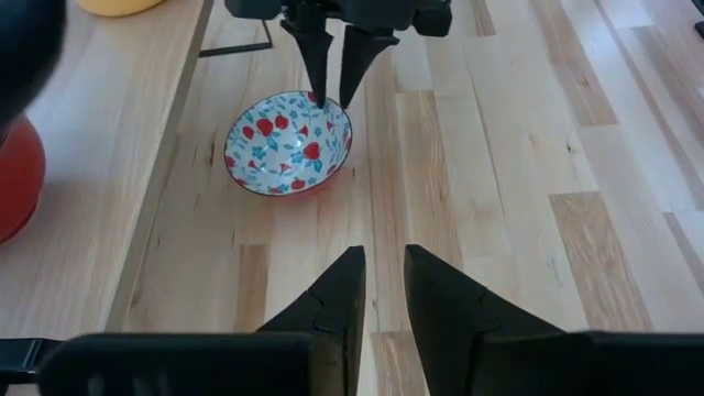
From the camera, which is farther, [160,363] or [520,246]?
[520,246]

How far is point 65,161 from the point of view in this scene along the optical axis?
22.3 centimetres

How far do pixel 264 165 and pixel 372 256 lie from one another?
0.475ft

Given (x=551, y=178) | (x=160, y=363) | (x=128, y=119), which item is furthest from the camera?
(x=551, y=178)

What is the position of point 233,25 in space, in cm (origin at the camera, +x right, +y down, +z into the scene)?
(-17.5, -25.5, 51.2)

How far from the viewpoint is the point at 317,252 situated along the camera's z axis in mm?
332

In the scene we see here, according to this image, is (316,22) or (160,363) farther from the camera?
(316,22)

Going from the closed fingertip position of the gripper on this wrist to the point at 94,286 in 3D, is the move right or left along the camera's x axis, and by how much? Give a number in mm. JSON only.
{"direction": "left", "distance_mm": 143}

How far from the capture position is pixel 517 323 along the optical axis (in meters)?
0.06

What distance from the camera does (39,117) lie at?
0.24 metres

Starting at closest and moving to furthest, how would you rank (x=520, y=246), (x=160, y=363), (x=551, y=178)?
(x=160, y=363) → (x=520, y=246) → (x=551, y=178)

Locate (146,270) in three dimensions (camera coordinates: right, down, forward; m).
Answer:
(-0.202, 0.066, 0.344)

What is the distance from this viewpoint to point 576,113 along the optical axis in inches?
14.53

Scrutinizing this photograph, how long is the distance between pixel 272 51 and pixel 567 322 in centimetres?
45.2

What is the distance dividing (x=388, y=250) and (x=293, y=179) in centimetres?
12.0

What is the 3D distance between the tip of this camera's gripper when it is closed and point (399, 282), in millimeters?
209

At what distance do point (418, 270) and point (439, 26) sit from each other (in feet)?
0.93

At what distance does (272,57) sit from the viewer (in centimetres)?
47.0

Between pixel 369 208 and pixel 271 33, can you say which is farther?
pixel 271 33

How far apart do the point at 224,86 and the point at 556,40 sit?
41.0 centimetres

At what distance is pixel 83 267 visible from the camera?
185 millimetres

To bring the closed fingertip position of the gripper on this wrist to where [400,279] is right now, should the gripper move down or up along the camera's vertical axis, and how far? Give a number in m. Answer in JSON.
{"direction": "down", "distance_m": 0.049}

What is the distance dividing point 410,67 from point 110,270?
1.217 feet

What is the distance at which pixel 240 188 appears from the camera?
14.81 inches

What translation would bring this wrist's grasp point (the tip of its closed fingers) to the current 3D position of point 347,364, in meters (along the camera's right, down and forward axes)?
(-0.011, 0.009, -0.049)

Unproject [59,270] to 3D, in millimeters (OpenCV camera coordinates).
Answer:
(-155, 36, 186)

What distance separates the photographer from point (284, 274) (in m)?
0.33
